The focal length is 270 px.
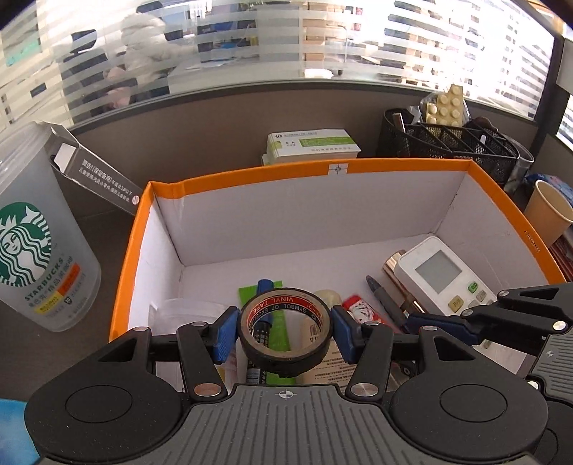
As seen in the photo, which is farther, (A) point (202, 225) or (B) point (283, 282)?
(B) point (283, 282)

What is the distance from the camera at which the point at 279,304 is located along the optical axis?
0.522 feet

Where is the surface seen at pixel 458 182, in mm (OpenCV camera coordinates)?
(169, -64, 220)

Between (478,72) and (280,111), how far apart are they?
0.305 meters

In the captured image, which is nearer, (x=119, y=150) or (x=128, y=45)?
(x=128, y=45)

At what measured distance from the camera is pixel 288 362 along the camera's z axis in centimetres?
12.0

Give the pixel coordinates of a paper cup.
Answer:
[548,211]

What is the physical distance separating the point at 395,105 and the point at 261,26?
0.604 ft

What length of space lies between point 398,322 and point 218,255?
0.565 feet

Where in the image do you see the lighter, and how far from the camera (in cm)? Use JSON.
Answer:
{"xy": [359, 308], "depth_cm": 20.0}

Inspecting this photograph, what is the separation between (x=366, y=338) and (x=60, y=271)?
24.3 centimetres

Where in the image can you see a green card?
(251, 292)

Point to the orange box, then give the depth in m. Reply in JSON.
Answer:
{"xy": [308, 168], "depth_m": 0.186}

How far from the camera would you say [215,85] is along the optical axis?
0.240 metres

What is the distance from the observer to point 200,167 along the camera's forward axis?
0.991 ft

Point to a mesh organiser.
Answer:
(451, 143)

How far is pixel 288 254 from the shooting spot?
0.261 metres

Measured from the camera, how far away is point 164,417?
4.7 centimetres

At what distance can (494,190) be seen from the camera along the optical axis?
7.17 inches

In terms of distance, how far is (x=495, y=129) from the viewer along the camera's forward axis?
271mm

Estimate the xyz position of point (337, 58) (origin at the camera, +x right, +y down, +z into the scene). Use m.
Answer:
(0.055, -0.208, 0.238)

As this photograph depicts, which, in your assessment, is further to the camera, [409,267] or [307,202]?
[307,202]
